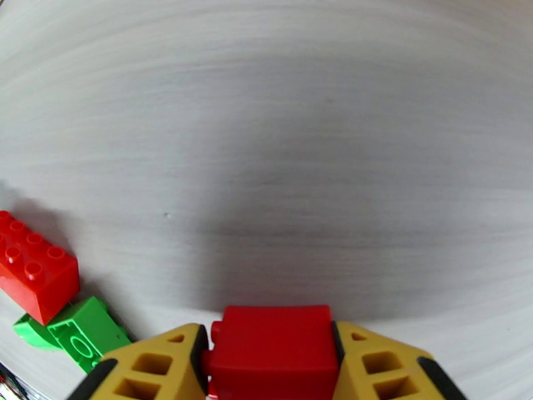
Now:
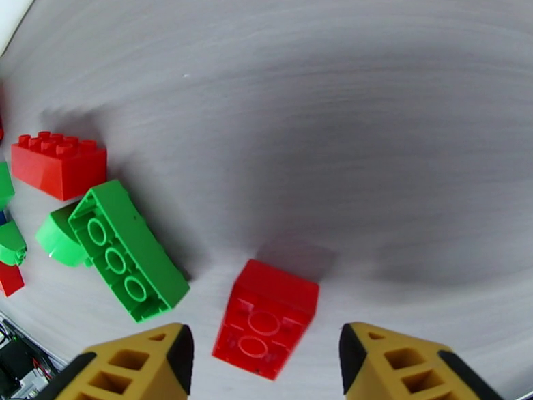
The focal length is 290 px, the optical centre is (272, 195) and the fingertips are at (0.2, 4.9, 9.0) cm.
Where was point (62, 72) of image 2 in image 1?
[15, 143]
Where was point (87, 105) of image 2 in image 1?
[48, 202]
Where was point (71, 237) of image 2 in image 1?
[53, 344]
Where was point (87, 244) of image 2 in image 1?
[72, 353]
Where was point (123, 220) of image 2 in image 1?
[106, 341]
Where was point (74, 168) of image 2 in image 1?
[48, 294]
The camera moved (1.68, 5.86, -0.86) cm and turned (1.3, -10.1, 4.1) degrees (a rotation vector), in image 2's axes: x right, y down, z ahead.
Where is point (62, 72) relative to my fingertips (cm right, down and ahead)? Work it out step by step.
Same point in image 1: (15, 143)
Lens distortion: too large to triangulate
Estimated depth: about 11.9 cm
Right of the camera: about -12.3 cm
Down from the camera: about -7.2 cm
From the fingertips = (right, down, depth) - fingertips = (-12.3, -7.2, 11.9) - (0.2, 4.9, 9.0) = (-12.5, -12.1, 2.9) cm
Between the fingers? no
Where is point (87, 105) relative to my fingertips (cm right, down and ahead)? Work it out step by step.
Same point in image 1: (48, 202)
Lens distortion: too large to triangulate
Estimated depth: about 12.0 cm
Right of the camera: about -9.6 cm
Down from the camera: about -4.7 cm
From the fingertips = (right, down, depth) - fingertips = (-9.6, -4.7, 12.0) - (0.2, 4.9, 9.0) = (-9.8, -9.6, 3.0) cm
Between the fingers? no
